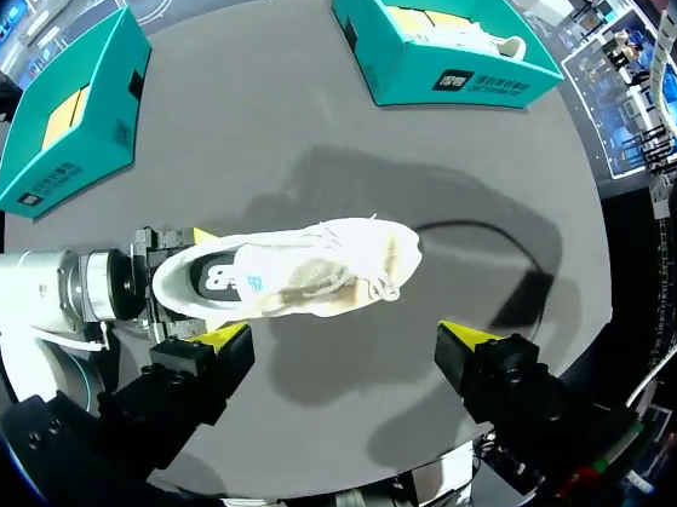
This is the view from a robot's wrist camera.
Query: What is the distance between the camera and point <533, 104> (mm)?
Result: Approximately 395 mm
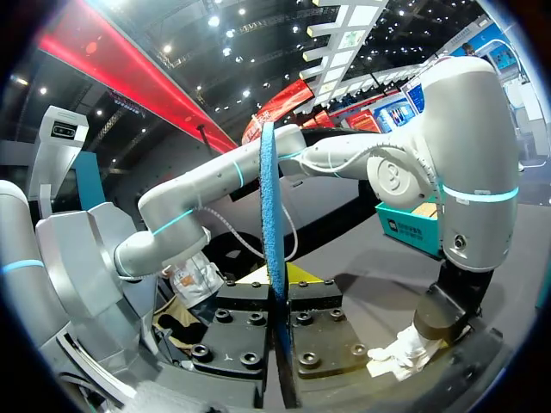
Query: What is the distance between the camera and point <350, 209> (mm)?
Result: Approximately 2738 mm
